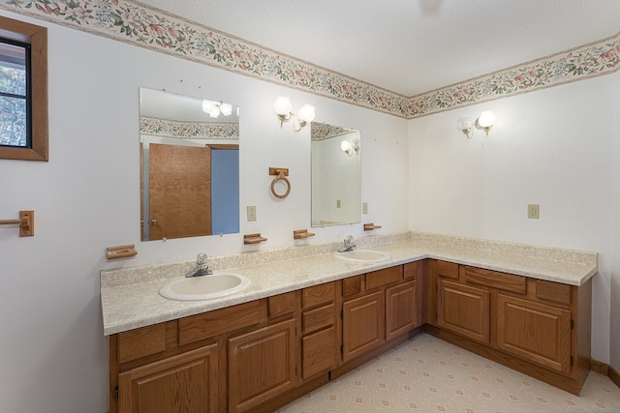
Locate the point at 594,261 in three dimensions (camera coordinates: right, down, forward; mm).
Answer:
(2046, 397, 2111)

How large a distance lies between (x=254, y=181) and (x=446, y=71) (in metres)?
1.93

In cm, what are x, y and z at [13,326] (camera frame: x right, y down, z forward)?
(-139, 56, 138)

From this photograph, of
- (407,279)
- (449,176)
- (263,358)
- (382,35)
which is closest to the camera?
(263,358)

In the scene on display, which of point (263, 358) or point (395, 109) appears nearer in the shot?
point (263, 358)

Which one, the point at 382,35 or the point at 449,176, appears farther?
the point at 449,176

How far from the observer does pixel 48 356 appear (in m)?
1.45

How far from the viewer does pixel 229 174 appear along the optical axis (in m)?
2.01

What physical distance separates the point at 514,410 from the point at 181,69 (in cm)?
291

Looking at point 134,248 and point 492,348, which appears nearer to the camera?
point 134,248

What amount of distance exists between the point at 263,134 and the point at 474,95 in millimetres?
2016

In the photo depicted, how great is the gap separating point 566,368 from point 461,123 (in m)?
2.03

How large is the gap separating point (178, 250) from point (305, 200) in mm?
1036

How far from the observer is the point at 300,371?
1.79m

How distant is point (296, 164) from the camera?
7.76 ft

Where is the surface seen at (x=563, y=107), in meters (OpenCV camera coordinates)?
(1.94, -0.76, 2.25)

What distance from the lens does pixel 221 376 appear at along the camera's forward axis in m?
1.47

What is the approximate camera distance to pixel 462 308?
241 centimetres

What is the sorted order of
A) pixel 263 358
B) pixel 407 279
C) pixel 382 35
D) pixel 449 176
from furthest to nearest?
pixel 449 176, pixel 407 279, pixel 382 35, pixel 263 358

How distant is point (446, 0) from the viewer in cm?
162

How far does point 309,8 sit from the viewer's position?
1691mm

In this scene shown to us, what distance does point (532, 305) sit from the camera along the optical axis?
6.62 ft

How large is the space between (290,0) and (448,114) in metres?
2.01
